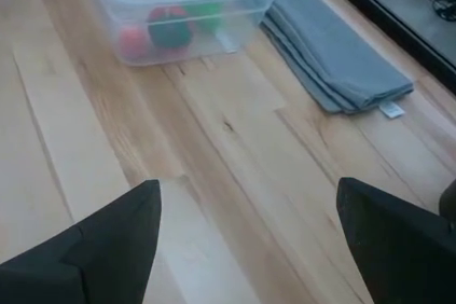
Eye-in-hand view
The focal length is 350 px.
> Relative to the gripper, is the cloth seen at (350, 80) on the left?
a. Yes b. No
b
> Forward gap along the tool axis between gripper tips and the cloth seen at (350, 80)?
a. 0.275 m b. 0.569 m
a
